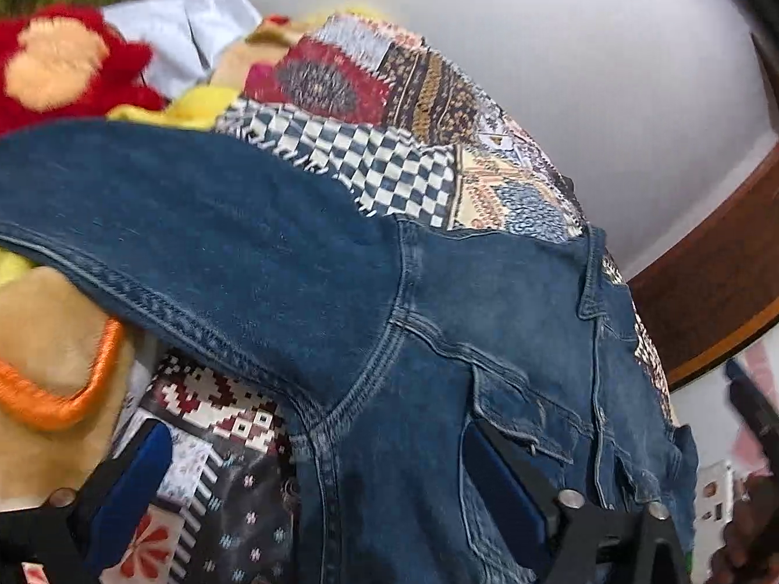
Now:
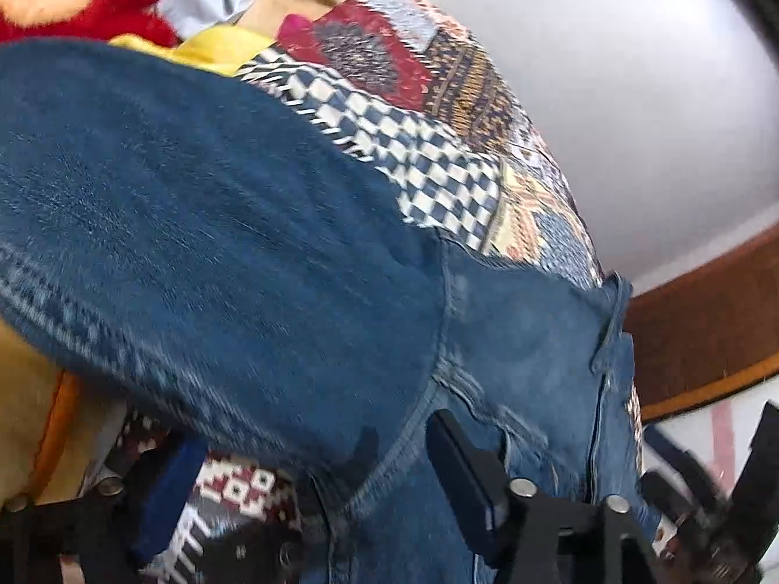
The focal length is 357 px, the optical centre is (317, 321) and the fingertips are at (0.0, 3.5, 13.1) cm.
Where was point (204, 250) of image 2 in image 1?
[199, 247]
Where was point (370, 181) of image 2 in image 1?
[323, 186]
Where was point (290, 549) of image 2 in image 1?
[292, 482]
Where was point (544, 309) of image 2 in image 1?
[508, 263]
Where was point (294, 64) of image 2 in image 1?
[257, 107]
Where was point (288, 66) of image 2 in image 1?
[252, 110]
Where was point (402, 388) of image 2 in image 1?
[364, 333]
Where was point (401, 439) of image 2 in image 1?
[366, 371]
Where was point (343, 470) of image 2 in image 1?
[320, 396]
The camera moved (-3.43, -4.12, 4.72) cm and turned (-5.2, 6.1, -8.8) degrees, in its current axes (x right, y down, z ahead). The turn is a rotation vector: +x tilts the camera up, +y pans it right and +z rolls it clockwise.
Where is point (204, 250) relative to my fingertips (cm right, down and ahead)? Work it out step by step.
In image 1: (199, 247)
Lens distortion: too large to triangulate
Depth ≈ 11.3 cm
Right of the camera ≈ -3.8 cm
Down from the camera ≈ -2.3 cm
From the fingertips = (right, down, depth) - fingertips = (-3.8, -2.3, 11.3) - (0.0, 3.5, 13.1) = (-3.8, -5.8, -1.8) cm
Between the fingers? no
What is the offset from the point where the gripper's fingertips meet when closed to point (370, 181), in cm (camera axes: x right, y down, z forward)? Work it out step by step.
In image 1: (323, 186)
Lens distortion: small
With the camera's turn undone = (323, 186) rotated by (5.2, -6.1, 8.8) degrees = (309, 147)
Parallax in x = 309 - 370 = -61 px
Pixels from centre = 309 - 317 = -8 px
Depth = (focal length * move right - pixels from centre * move ahead) / parallax = (357 * (-3.43) - (-8) * 4.72) / (-61) = (-1224.51 - (-37.76)) / (-61) = -1186.75 / (-61) = 19.5 cm
Right of the camera ≈ 3.1 cm
Down from the camera ≈ -8.2 cm
From the fingertips = (right, down, depth) - fingertips = (3.1, -8.2, 19.5) - (0.0, 3.5, 13.1) = (3.1, -11.7, 6.4) cm
Between the fingers? no
